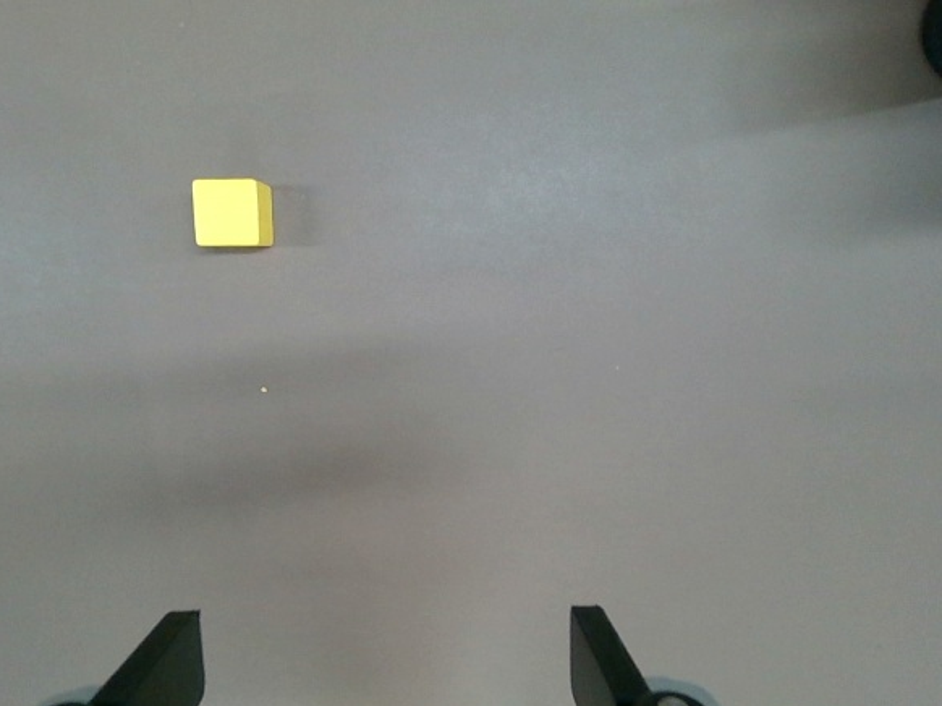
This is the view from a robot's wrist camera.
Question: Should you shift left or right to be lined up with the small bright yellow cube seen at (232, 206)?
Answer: Left.

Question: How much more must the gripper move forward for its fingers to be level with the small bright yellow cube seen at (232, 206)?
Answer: That'd be 0.332 meters.

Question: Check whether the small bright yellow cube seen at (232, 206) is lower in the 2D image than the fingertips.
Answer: No.

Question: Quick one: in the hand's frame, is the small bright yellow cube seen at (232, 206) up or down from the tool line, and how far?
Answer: You'd move 0.163 meters up.

